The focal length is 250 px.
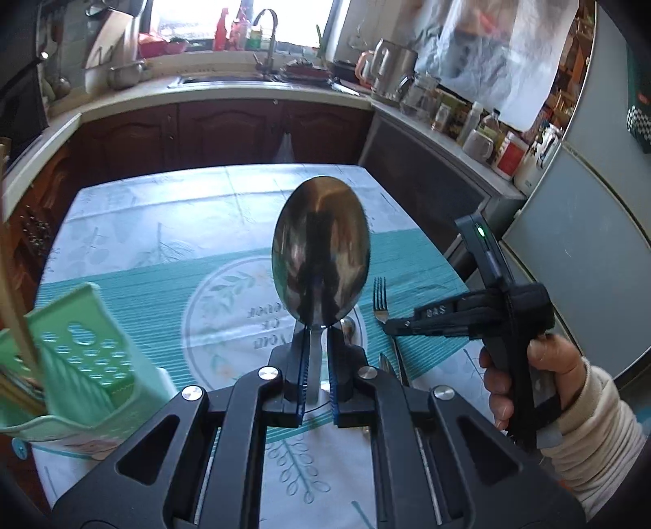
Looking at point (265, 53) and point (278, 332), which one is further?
point (265, 53)

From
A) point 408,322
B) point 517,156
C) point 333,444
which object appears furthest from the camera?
point 517,156

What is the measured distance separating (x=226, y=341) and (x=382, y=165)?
0.91m

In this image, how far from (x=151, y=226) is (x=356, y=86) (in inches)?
45.70

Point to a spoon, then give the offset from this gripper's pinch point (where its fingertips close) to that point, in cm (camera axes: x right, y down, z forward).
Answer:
(322, 252), offset (0.2, -3.7, -3.6)

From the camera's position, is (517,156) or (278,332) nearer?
(278,332)

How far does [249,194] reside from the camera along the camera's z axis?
0.41 metres

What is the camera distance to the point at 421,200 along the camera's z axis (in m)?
0.80

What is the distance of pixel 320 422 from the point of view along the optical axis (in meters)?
0.20

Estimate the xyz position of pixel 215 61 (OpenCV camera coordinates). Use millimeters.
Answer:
(-503, -973, 879)

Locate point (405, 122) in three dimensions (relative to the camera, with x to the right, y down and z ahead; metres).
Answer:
(0.314, -0.482, 0.763)

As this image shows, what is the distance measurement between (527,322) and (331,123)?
0.96 m

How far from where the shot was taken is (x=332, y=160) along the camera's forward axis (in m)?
1.02

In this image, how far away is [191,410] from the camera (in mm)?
61

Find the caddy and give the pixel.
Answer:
(81, 366)

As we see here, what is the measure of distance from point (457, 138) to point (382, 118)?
312 millimetres

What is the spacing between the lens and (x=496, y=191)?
0.53 metres

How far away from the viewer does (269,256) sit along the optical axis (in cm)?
32.3

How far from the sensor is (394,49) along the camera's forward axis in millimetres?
760
